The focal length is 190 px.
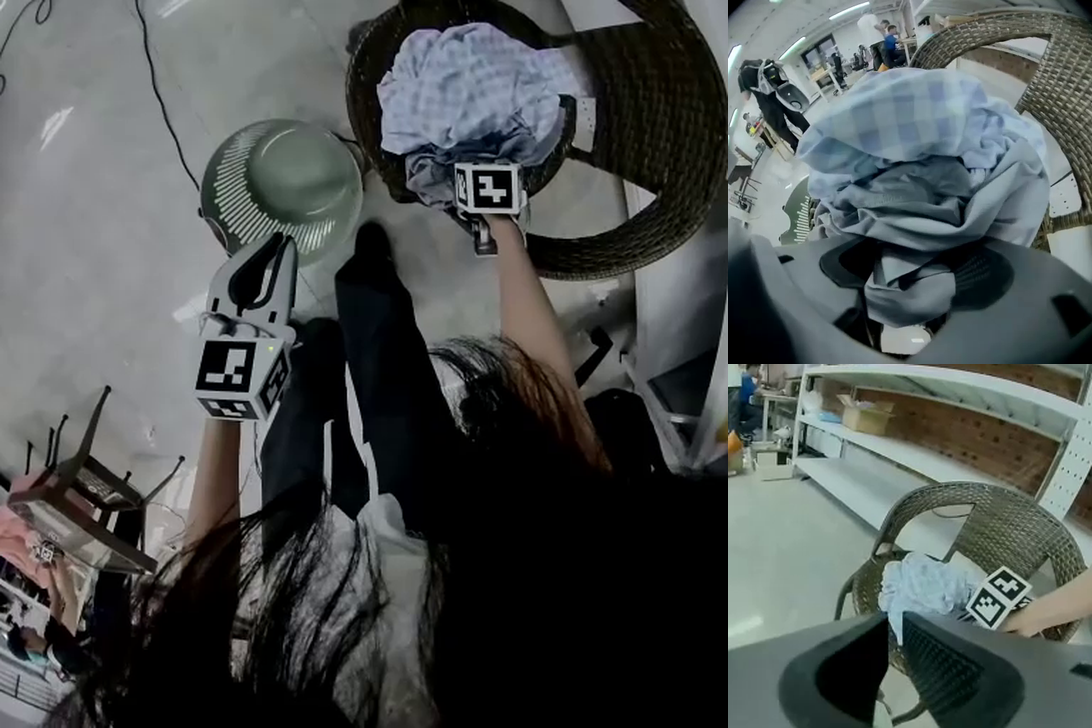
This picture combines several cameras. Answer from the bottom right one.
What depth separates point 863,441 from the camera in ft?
3.267

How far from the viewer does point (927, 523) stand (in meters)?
1.256

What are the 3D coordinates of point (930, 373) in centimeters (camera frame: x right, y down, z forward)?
(11.0, -74.0, 63.6)

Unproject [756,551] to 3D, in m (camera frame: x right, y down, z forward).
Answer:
(-0.813, 0.055, 0.848)

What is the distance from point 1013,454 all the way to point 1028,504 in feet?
2.710

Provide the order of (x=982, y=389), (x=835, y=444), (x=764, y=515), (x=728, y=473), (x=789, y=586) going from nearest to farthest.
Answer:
(x=982, y=389)
(x=789, y=586)
(x=764, y=515)
(x=728, y=473)
(x=835, y=444)

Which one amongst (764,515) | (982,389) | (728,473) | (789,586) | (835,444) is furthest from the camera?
(835,444)

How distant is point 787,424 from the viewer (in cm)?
255.9

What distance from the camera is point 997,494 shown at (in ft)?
1.937

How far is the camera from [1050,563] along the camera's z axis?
496mm

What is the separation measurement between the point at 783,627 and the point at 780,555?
0.422 meters

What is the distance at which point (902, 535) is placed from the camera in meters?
1.125

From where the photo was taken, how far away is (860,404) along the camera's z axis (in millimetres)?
1061

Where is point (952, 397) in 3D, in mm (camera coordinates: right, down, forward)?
(304, -960, 1031)

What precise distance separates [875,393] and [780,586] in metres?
1.850

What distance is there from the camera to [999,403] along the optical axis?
72.9 cm

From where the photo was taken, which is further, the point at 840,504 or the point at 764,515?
the point at 840,504

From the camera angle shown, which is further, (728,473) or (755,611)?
(728,473)

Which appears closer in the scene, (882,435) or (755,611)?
(755,611)

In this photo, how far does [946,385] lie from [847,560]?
1055mm

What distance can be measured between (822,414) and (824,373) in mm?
324

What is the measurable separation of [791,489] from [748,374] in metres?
1.979

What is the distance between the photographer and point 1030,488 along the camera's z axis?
115.5 cm
